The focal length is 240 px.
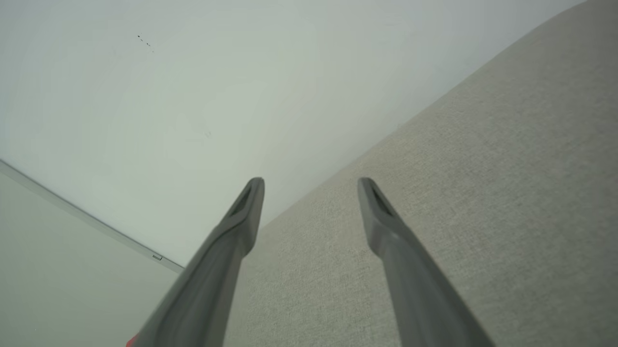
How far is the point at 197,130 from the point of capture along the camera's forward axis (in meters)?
0.684

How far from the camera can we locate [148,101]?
0.653 metres

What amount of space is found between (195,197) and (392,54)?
746 mm

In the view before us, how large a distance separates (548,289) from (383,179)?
21.4 centimetres

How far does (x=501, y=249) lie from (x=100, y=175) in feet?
3.557

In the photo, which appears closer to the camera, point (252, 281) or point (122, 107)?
point (252, 281)

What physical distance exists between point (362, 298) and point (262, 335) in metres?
0.161

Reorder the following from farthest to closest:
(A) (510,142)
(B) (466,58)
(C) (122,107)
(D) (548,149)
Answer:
(C) (122,107) → (B) (466,58) → (A) (510,142) → (D) (548,149)

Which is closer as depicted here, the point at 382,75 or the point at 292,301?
the point at 292,301

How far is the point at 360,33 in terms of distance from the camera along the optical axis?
517 millimetres

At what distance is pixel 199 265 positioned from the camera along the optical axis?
0.067 metres

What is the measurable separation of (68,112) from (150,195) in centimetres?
35.1

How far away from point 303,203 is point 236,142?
309 mm

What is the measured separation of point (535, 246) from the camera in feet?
0.537

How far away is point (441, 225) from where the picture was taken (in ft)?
0.742

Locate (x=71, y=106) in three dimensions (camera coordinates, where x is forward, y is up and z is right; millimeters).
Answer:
(682, 199, -714)

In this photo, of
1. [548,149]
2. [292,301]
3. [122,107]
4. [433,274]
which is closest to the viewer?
[433,274]

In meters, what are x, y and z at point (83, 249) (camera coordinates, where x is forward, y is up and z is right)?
(0.828, -0.285, -0.821)

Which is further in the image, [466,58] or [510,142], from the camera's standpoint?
[466,58]

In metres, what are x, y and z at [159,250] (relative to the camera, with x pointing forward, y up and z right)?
(1.004, -0.342, -0.642)

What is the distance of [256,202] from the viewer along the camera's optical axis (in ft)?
0.315

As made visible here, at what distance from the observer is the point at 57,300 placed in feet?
2.279

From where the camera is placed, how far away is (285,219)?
0.521m
